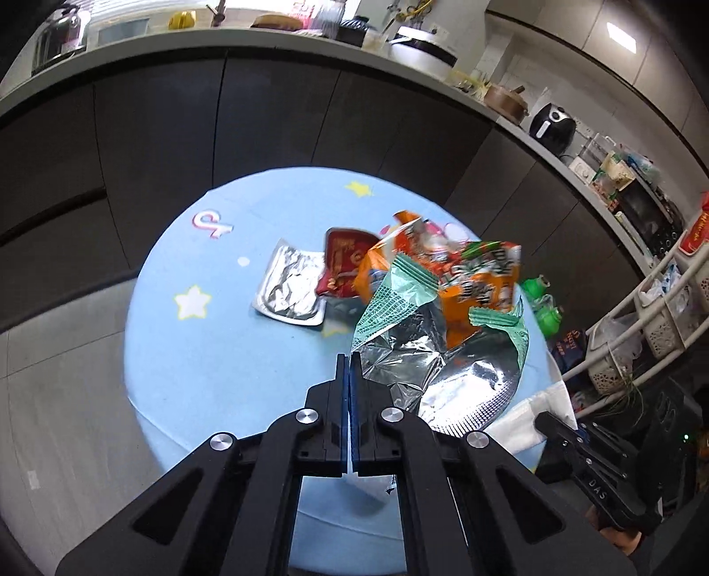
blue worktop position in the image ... [213, 355]
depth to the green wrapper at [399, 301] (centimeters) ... 13.9
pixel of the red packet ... [341, 262]
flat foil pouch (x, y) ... [290, 288]
